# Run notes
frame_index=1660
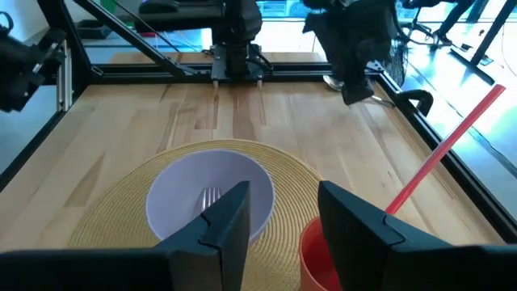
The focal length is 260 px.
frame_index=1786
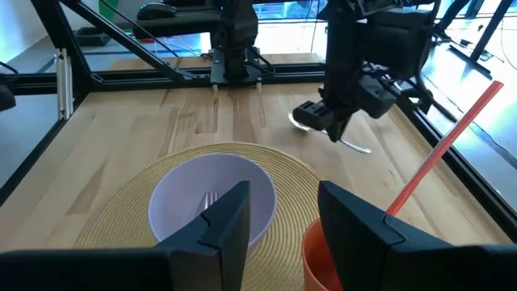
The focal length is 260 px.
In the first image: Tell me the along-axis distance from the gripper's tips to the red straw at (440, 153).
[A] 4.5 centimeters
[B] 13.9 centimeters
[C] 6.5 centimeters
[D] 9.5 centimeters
D
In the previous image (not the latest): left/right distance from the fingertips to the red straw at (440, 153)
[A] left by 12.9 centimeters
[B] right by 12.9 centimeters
B
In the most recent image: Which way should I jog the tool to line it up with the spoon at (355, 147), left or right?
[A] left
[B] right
B
